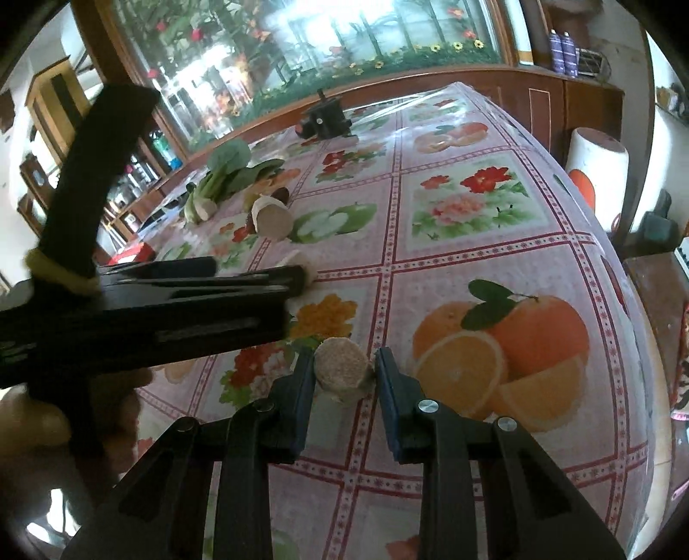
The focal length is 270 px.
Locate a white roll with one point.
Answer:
[597, 172]

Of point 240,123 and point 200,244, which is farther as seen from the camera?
point 240,123

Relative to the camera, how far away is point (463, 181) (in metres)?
0.185

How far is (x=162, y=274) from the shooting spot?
145 millimetres

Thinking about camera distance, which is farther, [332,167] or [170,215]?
[170,215]

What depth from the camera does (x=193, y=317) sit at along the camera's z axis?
0.242 feet

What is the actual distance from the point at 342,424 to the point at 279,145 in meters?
0.512

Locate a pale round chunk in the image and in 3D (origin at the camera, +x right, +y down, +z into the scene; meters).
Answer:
(342,371), at (0.000, 0.036, 0.109)

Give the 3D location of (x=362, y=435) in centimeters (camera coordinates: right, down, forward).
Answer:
(0.9, 6.8, 10.8)

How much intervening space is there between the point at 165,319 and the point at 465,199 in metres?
0.192

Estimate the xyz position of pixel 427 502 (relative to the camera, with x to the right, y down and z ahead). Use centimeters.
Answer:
(2.0, 5.1, 4.5)

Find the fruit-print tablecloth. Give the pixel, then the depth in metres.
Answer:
(495,224), 0.145 metres

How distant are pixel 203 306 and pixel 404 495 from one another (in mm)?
106

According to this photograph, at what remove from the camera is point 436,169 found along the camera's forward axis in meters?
0.213

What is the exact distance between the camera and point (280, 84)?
0.992 meters

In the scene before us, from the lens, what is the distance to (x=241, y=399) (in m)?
0.146

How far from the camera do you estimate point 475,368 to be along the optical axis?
0.338 feet

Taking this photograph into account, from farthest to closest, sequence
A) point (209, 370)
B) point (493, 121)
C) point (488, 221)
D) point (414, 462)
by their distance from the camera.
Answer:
point (493, 121) > point (209, 370) > point (488, 221) > point (414, 462)

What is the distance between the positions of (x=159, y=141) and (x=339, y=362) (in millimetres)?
1726

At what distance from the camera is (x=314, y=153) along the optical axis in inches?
14.46
